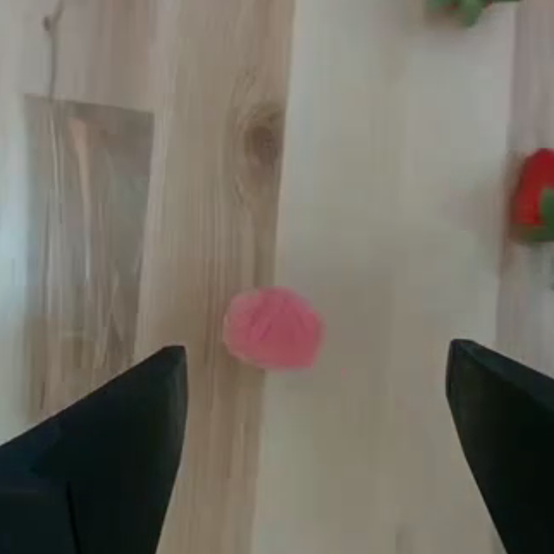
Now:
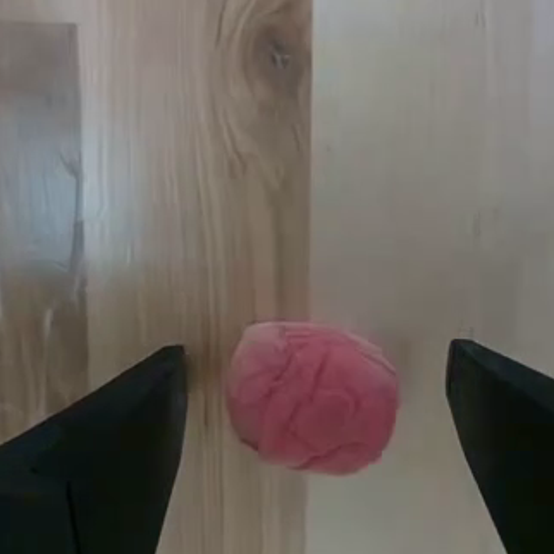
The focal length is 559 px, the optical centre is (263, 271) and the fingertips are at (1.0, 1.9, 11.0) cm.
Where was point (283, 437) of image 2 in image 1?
[255, 347]
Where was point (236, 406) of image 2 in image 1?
[229, 332]
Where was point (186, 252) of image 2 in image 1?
[203, 251]
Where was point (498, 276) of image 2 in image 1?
[381, 284]
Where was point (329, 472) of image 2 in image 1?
[282, 364]
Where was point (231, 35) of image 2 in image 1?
[239, 128]
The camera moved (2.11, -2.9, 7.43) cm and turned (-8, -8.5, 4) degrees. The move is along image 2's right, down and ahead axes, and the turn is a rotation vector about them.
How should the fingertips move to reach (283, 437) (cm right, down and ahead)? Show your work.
Same point in image 1: (255, 347)
Lens distortion: small
Without the rotation = (255, 347) rotated by (8, 8.5, -4) degrees = (341, 266)
Shift in y = 266 - 437 = -171 px
Pixels from centre = 266 - 271 = -5 px
Depth = (focal length * move down - pixels from centre * move ahead) / shift = (559 * (-2.9) - (-5) * 7.43) / (-171) = (-1621.1 - (-37.15)) / (-171) = -1583.95 / (-171) = 9.3 cm
Right of the camera = (x - centre x) * depth / focal length = (283 - 263) * 9.3 / 559 = 0.3 cm
Down from the camera = (y - centre y) * depth / focal length = (437 - 271) * 9.3 / 559 = 2.8 cm
Offset = (right, down, depth) - fingertips = (0.3, 2.8, 9.3) - (1.0, 1.9, 11.0) = (-0.7, 0.9, -1.7) cm
Between the fingers? yes
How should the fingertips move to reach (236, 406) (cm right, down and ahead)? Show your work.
Same point in image 1: (229, 332)
Lens distortion: small
Without the rotation = (229, 332) rotated by (8, 8.5, -4) degrees = (314, 253)
Shift in y = 253 - 406 = -153 px
Pixels from centre = 253 - 271 = -18 px
Depth = (focal length * move down - pixels from centre * move ahead) / shift = (559 * (-2.9) - (-18) * 7.43) / (-153) = (-1621.1 - (-133.74)) / (-153) = -1487.36 / (-153) = 9.7 cm
Right of the camera = (x - centre x) * depth / focal length = (236 - 263) * 9.7 / 559 = -0.5 cm
Down from the camera = (y - centre y) * depth / focal length = (406 - 271) * 9.7 / 559 = 2.3 cm
Offset = (right, down, depth) - fingertips = (-0.5, 2.3, 9.7) - (1.0, 1.9, 11.0) = (-1.5, 0.4, -1.3) cm
Between the fingers? yes
